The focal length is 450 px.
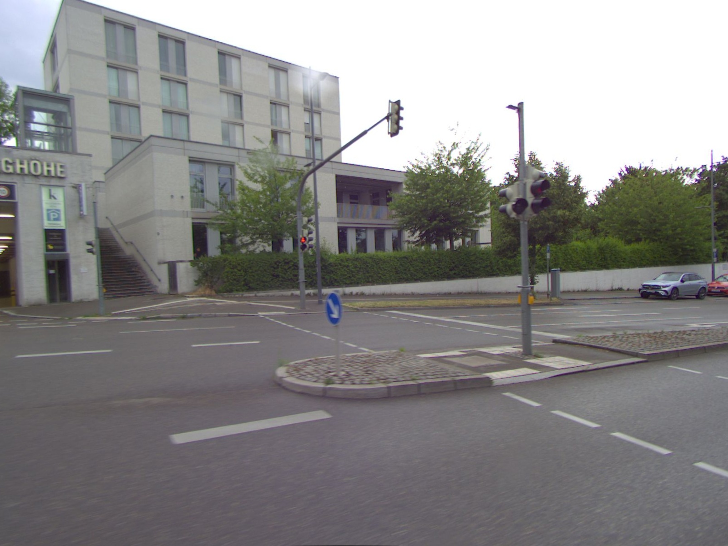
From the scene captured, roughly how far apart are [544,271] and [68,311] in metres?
29.0

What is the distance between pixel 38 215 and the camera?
20.9 m

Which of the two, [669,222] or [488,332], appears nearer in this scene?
[488,332]

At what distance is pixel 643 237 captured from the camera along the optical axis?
38.2 m

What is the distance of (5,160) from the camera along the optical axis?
65.5 feet

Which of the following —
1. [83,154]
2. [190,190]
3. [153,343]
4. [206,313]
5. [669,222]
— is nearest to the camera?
[153,343]

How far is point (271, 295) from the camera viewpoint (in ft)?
67.5

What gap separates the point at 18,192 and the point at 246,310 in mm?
13336

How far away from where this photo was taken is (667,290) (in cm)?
2884

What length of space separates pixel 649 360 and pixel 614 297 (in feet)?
65.9

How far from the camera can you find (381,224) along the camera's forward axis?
3674cm

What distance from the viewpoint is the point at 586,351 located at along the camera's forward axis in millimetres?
7919

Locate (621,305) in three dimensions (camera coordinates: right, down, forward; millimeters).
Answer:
(11421, 1381, 20296)

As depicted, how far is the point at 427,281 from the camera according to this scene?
27.9 m

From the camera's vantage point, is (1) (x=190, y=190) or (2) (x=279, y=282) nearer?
(2) (x=279, y=282)

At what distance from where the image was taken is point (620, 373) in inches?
255

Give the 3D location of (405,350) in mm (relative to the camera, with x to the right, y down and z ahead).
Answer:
(654, 1193, 7236)

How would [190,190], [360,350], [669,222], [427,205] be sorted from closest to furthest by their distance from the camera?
[360,350] → [190,190] → [427,205] → [669,222]

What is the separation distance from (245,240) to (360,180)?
16.2m

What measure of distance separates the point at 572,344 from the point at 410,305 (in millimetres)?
10602

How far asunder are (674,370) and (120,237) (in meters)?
31.3

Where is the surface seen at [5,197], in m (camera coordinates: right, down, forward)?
(-17.10, -3.48, 20.77)

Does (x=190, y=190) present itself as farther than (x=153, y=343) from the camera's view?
Yes
